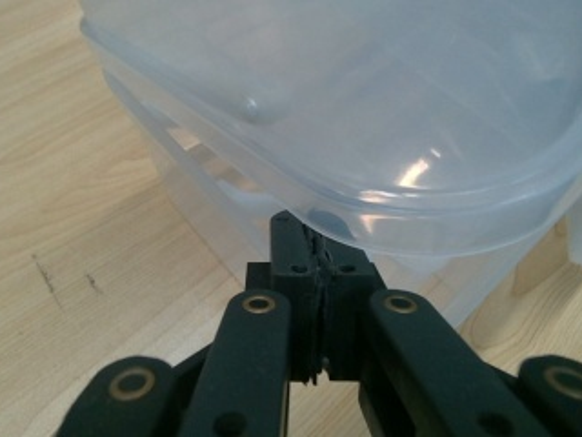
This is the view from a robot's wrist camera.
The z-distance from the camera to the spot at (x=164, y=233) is 10 inches.
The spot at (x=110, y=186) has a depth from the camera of 10 inches.
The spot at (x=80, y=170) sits 10 inches from the camera.
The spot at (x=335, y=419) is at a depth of 8 inches.
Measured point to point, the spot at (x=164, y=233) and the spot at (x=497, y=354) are 8 inches apart.
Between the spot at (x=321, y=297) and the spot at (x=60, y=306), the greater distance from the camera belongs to the spot at (x=60, y=306).
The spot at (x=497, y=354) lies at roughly 9 inches from the camera.
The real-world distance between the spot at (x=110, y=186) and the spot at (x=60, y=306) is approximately 3 inches.
